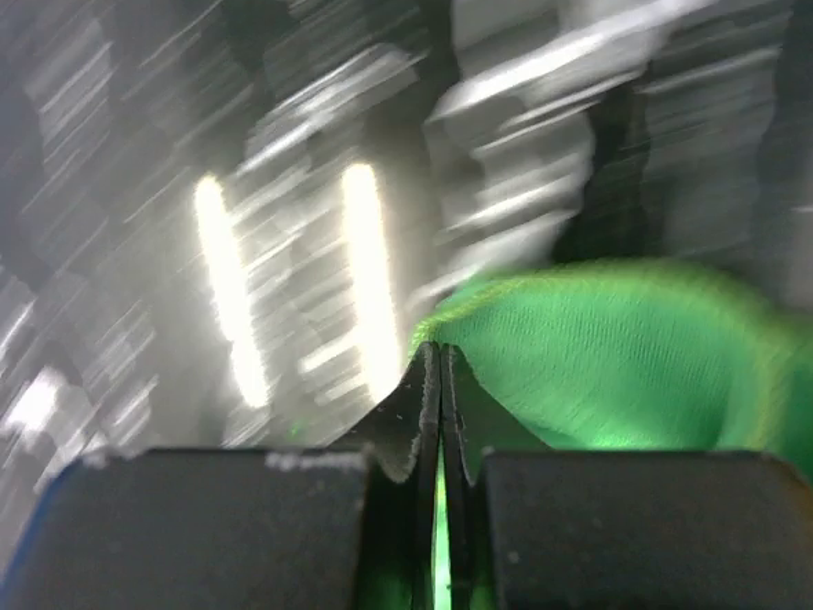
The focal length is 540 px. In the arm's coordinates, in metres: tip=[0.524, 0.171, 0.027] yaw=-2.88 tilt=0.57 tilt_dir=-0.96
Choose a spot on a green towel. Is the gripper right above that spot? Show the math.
Green towel: at (644, 354)
Where the gripper would land: (448, 339)
Gap right in the picture ≈ 0.054 m
Gap up in the picture ≈ 0.002 m
Picture right, in the arm's axes = (cos(yaw), sin(yaw)) = (cos(-2.88), sin(-2.88)) = (-0.966, -0.259)
Picture up, in the arm's axes = (-sin(yaw), cos(yaw)) = (0.259, -0.966)
Move = gap right × picture right + gap up × picture up = 0.054 × (-0.966, -0.259) + 0.002 × (0.259, -0.966) = (-0.052, -0.016) m
Goal = tip + move = (0.524, 0.171) + (-0.052, -0.016) = (0.472, 0.155) m
Length of the move = √((-0.052)² + (-0.016)²) = 0.054 m
Lined up (within 0.02 m)? 0.054 ≥ 0.02, so no
